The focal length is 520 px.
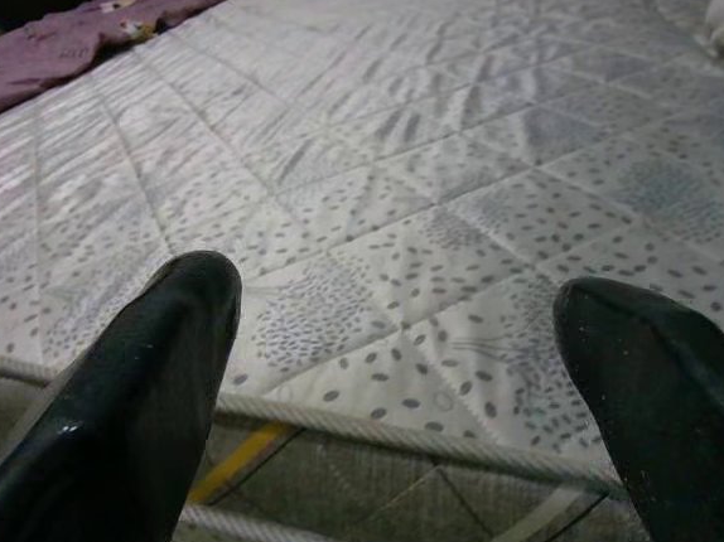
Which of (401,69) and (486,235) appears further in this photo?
(401,69)

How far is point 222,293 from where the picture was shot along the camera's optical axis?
9.3 centimetres

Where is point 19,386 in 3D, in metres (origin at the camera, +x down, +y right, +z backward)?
(0.069, -0.205, -0.310)

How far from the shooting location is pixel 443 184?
1.359 feet

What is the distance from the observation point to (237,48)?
856mm

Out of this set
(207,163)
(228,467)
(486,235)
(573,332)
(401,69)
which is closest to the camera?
(573,332)

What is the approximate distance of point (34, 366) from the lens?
0.314m

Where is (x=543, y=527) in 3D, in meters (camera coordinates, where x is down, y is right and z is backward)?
(0.112, 0.079, -0.223)

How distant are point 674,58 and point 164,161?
0.575m

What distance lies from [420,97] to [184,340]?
543 mm

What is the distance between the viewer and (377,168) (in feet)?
1.476

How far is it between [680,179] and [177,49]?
85.3cm

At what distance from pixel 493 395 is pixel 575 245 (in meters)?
0.135

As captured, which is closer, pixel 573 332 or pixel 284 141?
pixel 573 332

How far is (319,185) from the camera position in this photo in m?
0.438

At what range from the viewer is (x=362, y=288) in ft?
1.075

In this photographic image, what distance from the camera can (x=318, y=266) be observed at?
35.0 cm
